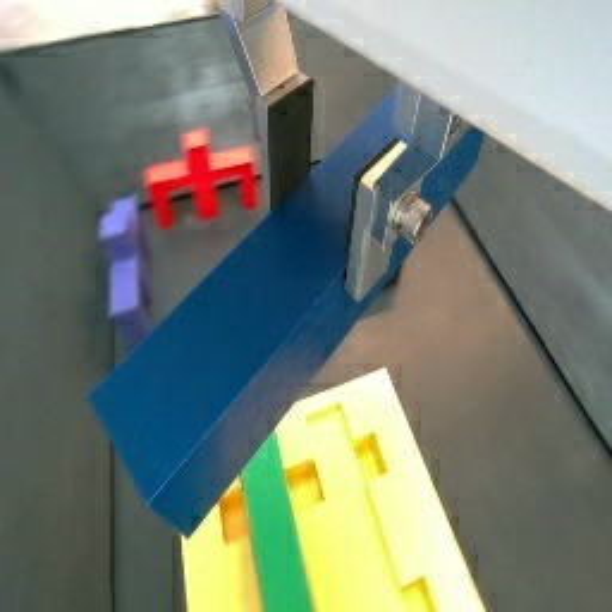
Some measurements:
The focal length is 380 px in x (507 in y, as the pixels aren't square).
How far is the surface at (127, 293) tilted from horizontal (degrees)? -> 1
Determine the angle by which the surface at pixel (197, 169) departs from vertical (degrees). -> 1
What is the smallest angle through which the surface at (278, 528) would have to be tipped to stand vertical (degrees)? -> 90
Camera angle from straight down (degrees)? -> 38
